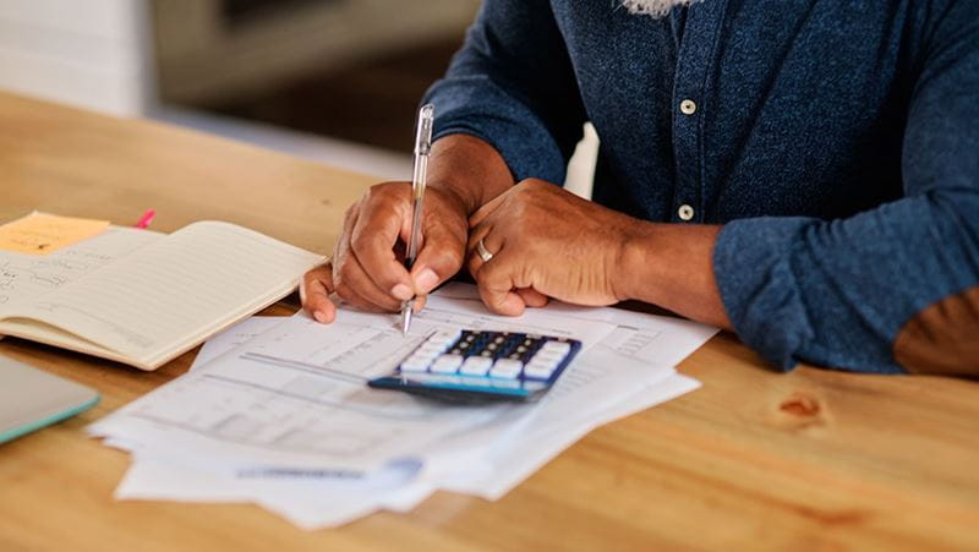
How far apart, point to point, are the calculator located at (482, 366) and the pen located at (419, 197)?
167 mm.
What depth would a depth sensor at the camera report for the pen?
1172 mm.
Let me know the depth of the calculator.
1040 mm.
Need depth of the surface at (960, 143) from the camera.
1074 mm.
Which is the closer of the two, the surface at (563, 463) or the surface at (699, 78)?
The surface at (563, 463).
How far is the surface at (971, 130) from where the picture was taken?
1073 mm.
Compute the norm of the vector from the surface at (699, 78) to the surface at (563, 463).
362 mm.
